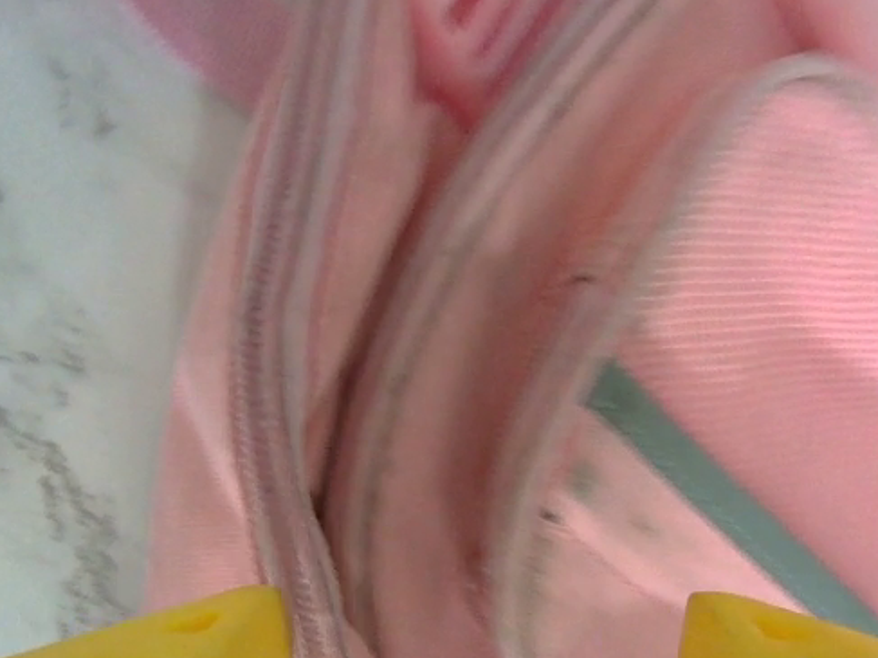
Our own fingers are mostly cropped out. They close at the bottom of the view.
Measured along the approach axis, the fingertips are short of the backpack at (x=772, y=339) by 7.7 cm.
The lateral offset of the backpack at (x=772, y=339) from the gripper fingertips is 6.3 cm to the right.
